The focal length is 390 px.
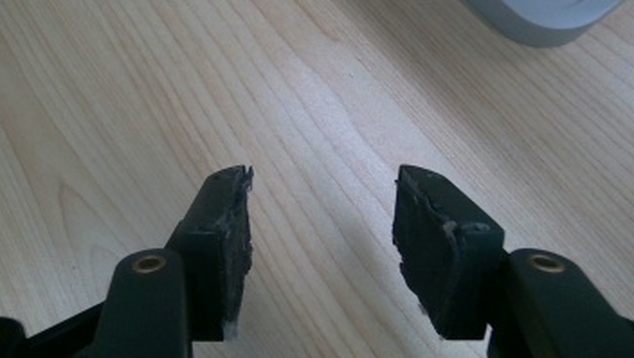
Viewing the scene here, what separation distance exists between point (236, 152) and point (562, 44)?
0.136 metres

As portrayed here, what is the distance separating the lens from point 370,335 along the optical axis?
13.8 centimetres

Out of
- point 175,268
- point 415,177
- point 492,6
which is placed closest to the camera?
point 175,268

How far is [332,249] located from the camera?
0.146 meters

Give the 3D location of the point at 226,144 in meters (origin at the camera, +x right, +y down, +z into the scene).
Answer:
(-0.037, -0.014, 0.157)

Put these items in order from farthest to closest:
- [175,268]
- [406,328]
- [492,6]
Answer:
[492,6], [406,328], [175,268]

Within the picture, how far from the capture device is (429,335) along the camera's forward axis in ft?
0.451

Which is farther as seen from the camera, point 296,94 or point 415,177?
point 296,94

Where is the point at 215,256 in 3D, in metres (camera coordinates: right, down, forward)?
(-0.019, 0.014, 0.072)

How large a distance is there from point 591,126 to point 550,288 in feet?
0.383

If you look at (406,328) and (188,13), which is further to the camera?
(188,13)

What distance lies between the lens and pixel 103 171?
15.6cm

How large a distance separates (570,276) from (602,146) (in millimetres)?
108

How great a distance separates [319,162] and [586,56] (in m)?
0.113

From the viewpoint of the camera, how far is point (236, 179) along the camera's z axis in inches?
3.71

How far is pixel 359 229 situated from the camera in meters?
0.147

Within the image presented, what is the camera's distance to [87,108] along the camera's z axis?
0.163 meters

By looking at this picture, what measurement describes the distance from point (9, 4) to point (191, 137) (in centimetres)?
12.0

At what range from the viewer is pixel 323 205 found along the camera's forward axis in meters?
0.150

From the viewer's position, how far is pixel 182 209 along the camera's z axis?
151 mm

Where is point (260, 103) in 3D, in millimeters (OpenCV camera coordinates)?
(-24, -31, 160)

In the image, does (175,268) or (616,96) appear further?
(616,96)

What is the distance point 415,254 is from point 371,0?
12.2 cm
